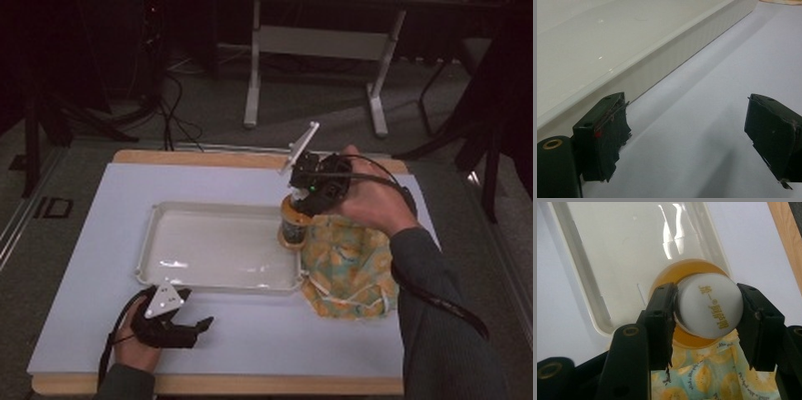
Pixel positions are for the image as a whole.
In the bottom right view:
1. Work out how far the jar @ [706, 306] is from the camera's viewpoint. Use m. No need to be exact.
It's about 0.09 meters away.
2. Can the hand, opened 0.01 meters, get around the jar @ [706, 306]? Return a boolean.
False
